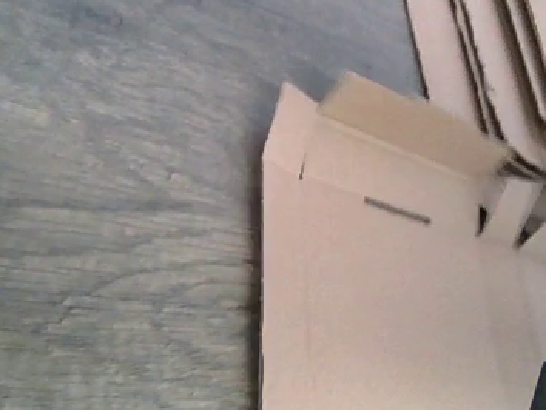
estimated depth of the spot at pixel 273,347: 252 mm
estimated depth of the spot at pixel 386,299: 302 mm
depth margin the spot at pixel 423,157 over the spot at pixel 372,398: 96 mm
sensor-to-spot at pixel 404,116 distance: 339 mm
the spot at pixel 216,284 distance to camera: 247 mm
range to the spot at pixel 375,201: 326 mm
true distance the spot at pixel 216,284 to the spot at pixel 273,347: 36 mm
spatial distance the spot at pixel 375,201 to the spot at pixel 404,116: 52 mm
